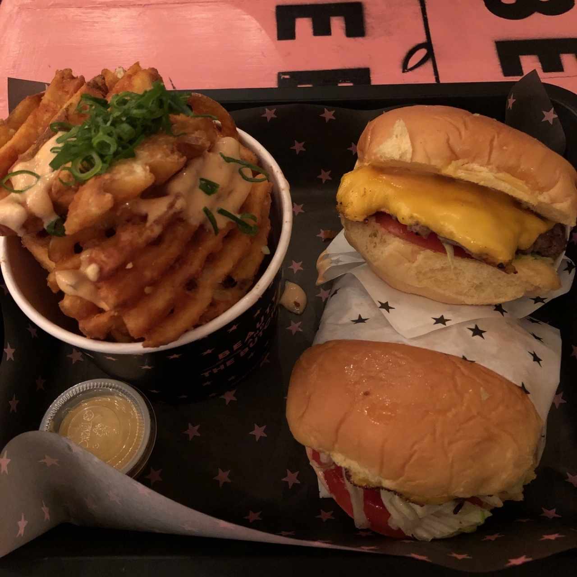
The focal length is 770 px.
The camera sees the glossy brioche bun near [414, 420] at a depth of 12.2 inches.
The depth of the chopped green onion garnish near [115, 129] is 10.4 inches.
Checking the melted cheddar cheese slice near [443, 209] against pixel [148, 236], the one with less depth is pixel [148, 236].
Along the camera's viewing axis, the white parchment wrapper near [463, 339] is 13.1 inches out.
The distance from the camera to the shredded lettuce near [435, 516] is 12.7 inches.
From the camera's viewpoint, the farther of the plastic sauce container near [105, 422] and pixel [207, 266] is the plastic sauce container near [105, 422].
